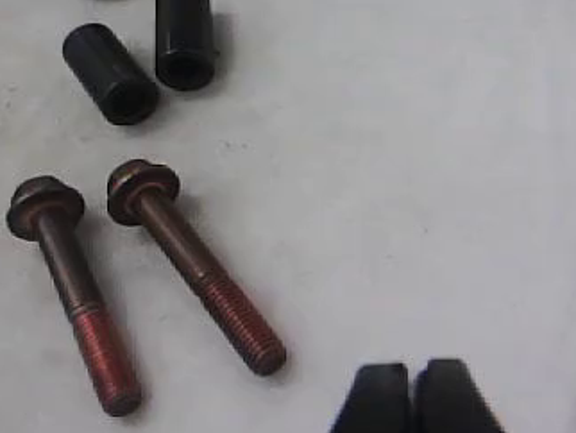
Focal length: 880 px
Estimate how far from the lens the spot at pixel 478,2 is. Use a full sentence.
As far as I can tell, the spot at pixel 478,2 is 10.0 inches from the camera.

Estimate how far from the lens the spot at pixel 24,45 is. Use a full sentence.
As far as I can tell, the spot at pixel 24,45 is 12.3 inches from the camera.

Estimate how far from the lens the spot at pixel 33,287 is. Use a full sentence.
As far as I can tell, the spot at pixel 33,287 is 9.8 inches from the camera.

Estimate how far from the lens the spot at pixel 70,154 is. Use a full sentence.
As far as I can tell, the spot at pixel 70,154 is 10.8 inches from the camera.

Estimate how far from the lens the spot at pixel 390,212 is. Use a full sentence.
As far as I can tell, the spot at pixel 390,212 is 8.8 inches from the camera.

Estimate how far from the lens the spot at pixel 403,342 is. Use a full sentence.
As far as I can tell, the spot at pixel 403,342 is 7.9 inches from the camera.

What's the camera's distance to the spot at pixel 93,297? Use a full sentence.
As far as I can tell, the spot at pixel 93,297 is 9.0 inches from the camera.

